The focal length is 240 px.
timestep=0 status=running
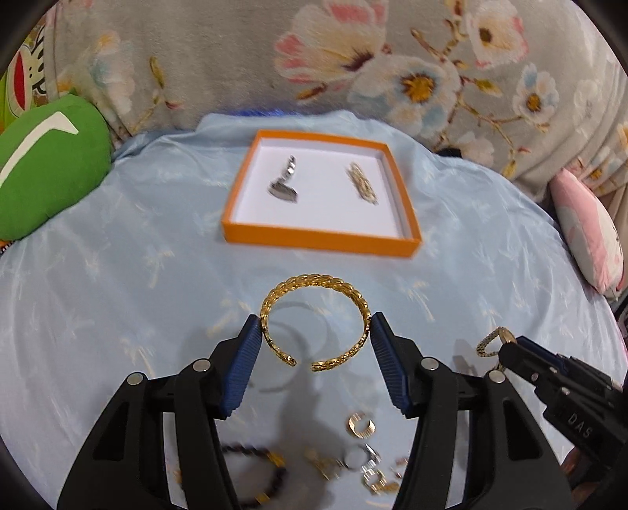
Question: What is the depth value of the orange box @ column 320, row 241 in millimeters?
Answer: 238mm.

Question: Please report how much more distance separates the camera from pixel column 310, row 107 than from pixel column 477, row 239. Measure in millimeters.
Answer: 75mm.

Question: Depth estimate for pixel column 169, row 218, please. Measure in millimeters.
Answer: 249mm.

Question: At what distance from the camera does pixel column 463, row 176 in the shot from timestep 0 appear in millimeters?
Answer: 384mm.

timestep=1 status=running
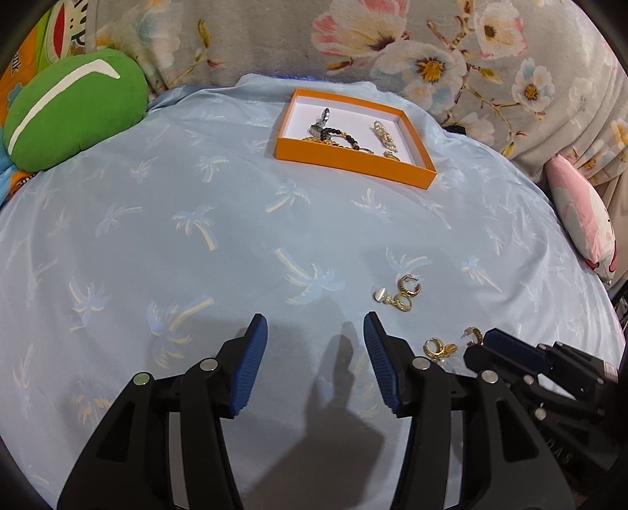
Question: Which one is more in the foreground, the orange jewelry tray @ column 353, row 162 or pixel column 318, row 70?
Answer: The orange jewelry tray @ column 353, row 162.

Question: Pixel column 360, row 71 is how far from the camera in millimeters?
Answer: 393mm.

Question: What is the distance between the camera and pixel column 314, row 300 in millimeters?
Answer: 152mm.

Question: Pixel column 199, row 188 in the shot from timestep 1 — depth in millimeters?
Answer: 209mm.

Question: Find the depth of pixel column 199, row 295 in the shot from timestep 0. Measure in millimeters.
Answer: 192mm.

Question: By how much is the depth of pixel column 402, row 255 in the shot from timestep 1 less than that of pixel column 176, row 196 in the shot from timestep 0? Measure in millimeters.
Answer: 82mm.

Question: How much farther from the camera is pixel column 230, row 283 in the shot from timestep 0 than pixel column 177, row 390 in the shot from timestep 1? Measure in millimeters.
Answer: 140mm.

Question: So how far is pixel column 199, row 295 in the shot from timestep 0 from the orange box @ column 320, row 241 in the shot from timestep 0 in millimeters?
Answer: 125mm.

